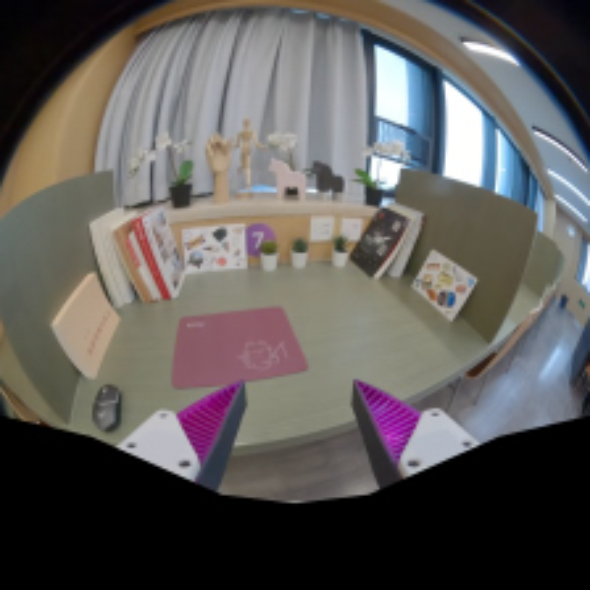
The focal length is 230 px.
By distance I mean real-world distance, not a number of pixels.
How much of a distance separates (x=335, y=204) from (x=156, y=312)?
0.681 metres

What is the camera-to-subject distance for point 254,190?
1.000 meters

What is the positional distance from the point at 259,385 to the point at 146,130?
104.0 cm

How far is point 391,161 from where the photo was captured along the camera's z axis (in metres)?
1.246

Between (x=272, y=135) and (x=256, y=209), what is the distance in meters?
0.335

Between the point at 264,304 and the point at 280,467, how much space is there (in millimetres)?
847

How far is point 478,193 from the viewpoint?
445 millimetres

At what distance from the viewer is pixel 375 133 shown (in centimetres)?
107.1

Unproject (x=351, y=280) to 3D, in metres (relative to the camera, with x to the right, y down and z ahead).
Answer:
(0.184, -0.045, 0.739)

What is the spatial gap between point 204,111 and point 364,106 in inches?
31.94

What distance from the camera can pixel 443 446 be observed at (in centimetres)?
6.2

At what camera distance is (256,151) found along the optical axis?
97.3 centimetres

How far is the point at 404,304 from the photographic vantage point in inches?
24.93

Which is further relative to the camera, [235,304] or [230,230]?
[230,230]

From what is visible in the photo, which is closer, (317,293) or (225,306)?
(225,306)

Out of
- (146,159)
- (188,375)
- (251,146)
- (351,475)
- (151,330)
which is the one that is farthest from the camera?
(351,475)

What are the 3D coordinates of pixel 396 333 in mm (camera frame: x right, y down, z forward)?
(247, 95, 522)

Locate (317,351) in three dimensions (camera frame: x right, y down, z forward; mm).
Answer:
(45, 119, 466)

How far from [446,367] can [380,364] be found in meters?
0.169

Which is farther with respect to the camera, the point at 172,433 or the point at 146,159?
the point at 146,159

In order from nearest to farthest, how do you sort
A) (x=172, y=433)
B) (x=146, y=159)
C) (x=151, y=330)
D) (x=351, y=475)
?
(x=172, y=433)
(x=151, y=330)
(x=146, y=159)
(x=351, y=475)

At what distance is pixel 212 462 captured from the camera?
71 mm

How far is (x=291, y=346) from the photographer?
1.556ft
